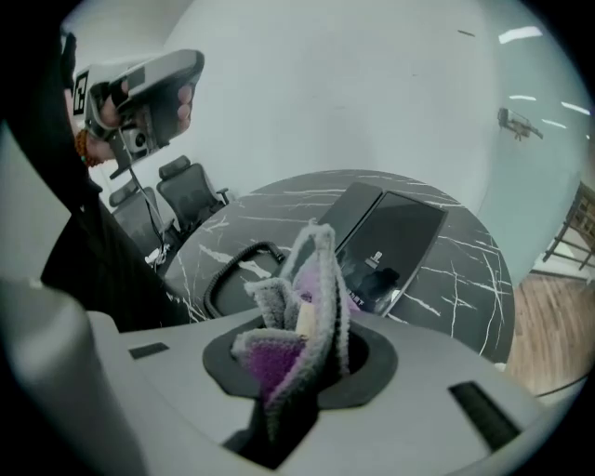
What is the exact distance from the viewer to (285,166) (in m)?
0.90

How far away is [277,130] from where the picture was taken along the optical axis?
0.76 m

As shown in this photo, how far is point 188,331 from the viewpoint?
2.03 inches

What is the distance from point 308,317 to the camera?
0.07 metres

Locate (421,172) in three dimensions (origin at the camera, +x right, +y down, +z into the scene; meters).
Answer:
(0.602, -0.316, 0.532)

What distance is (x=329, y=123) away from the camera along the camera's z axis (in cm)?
61.0

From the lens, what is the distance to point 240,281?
0.736 ft

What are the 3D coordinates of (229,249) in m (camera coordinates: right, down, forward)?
(-0.164, 0.031, 0.301)

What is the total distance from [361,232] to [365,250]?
0.02m

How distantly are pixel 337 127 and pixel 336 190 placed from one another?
0.46m

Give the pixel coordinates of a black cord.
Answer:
(232, 264)

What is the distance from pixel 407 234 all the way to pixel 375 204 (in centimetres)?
5.0

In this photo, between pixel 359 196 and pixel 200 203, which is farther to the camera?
pixel 200 203

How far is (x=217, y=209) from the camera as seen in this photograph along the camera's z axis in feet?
4.18

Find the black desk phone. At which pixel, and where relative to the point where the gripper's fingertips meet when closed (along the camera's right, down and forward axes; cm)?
[391, 236], offset (9.6, -5.2, 1.6)

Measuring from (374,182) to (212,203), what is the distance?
5.146 feet

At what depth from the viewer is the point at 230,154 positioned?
1.05 metres

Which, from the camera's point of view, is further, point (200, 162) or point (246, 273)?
point (200, 162)
